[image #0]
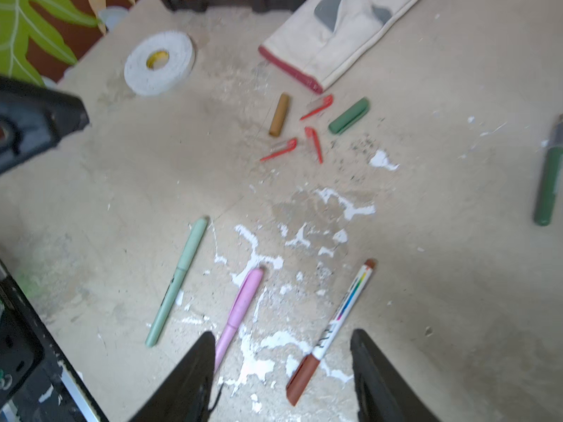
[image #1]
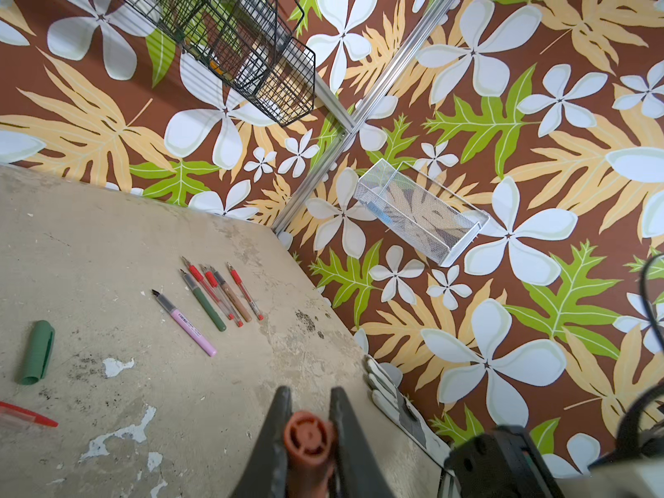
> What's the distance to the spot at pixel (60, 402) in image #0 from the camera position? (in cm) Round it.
About 25 centimetres
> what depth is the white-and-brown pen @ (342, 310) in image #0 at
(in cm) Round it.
About 22 centimetres
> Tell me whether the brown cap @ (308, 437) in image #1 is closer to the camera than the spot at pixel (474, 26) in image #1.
Yes
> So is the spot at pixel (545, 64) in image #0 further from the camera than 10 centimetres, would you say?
Yes
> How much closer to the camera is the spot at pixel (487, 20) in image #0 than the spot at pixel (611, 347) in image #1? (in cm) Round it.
26 centimetres
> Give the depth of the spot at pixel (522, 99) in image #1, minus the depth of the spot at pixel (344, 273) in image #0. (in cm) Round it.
43 centimetres
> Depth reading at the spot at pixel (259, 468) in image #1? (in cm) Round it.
About 6 centimetres
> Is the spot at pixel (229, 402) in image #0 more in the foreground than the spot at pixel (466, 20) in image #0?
Yes
